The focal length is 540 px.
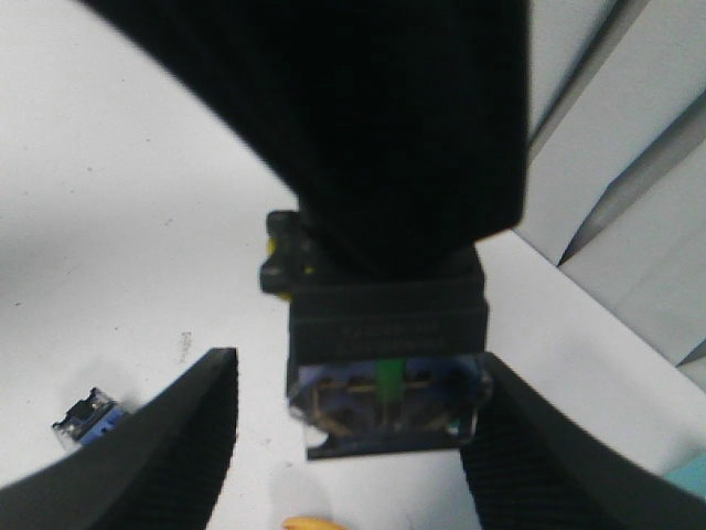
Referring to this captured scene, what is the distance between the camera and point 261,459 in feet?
1.127

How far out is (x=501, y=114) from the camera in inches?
2.39

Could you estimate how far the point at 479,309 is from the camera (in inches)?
3.51

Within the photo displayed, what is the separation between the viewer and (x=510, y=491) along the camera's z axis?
8.5 cm

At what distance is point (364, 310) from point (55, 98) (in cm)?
48.9

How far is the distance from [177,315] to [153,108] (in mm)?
217

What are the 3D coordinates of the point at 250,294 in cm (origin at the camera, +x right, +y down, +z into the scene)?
(-7.5, 3.2, 41.2)

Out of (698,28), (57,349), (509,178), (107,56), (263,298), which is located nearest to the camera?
(509,178)

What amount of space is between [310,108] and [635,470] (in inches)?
2.43

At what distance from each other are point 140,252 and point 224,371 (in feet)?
1.117

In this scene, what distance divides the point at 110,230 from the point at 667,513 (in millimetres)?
418

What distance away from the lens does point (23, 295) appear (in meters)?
0.369

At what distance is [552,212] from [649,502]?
0.437 meters

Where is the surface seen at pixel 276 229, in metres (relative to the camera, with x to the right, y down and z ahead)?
(-0.014, -0.004, 0.101)

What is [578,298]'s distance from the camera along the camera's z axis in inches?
19.34

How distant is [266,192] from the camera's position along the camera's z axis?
1.565 ft

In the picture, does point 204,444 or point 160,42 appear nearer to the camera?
point 160,42

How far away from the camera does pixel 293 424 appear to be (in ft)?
1.187

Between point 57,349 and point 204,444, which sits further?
point 57,349

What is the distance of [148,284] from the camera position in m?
0.396

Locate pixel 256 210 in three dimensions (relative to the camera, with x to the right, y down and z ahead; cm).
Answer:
(-7.9, -3.6, 46.2)

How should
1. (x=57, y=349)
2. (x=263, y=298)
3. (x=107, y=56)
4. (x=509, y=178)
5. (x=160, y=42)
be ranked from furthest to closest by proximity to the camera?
(x=107, y=56) → (x=263, y=298) → (x=57, y=349) → (x=509, y=178) → (x=160, y=42)

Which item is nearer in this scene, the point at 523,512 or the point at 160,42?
the point at 160,42
